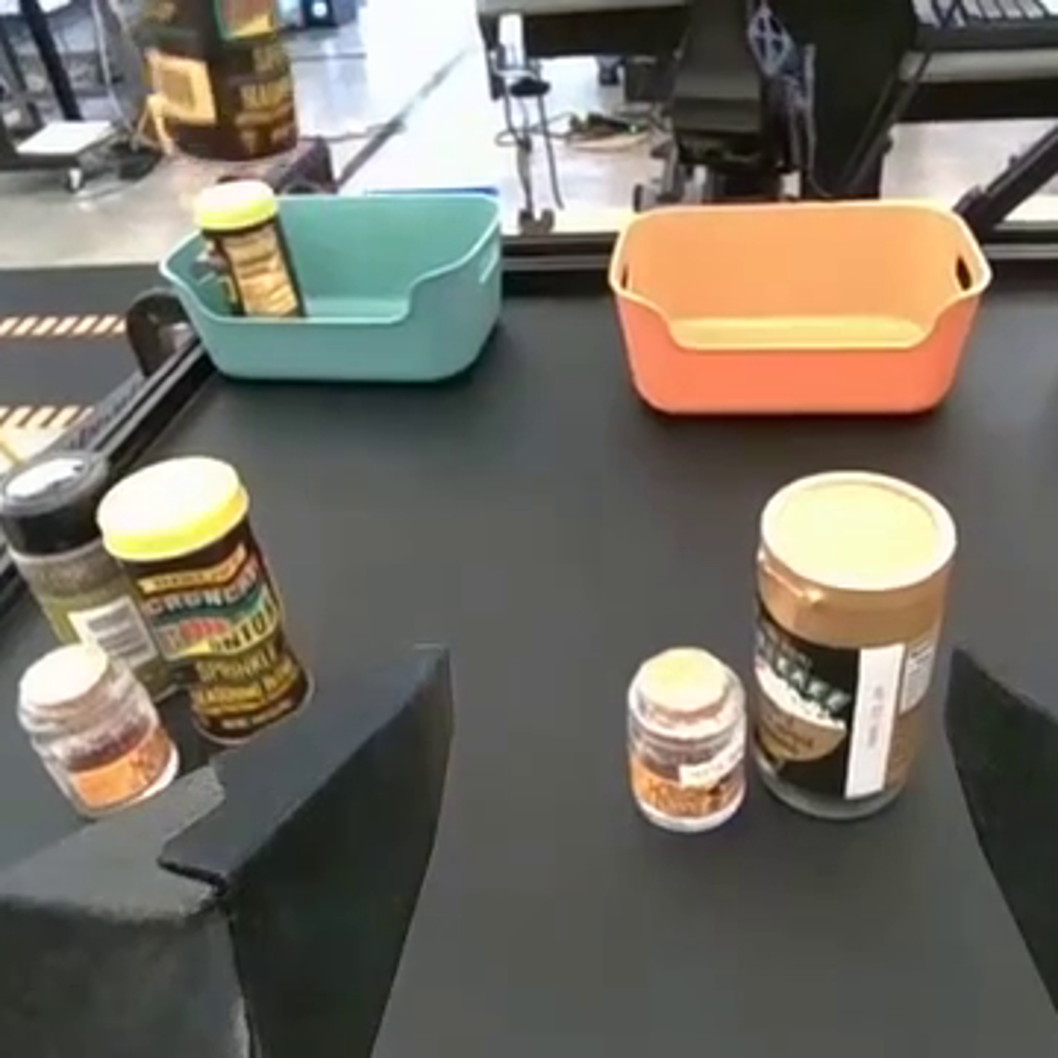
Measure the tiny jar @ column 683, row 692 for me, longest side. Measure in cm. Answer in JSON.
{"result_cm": 7}

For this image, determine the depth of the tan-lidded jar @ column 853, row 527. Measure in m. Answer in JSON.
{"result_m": 0.30}

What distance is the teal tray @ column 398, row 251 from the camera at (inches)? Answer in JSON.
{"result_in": 27}

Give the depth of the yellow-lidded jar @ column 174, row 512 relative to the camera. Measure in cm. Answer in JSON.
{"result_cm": 34}

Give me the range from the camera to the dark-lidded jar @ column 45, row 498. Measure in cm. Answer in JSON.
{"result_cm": 35}

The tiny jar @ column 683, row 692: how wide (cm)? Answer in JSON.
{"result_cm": 4}

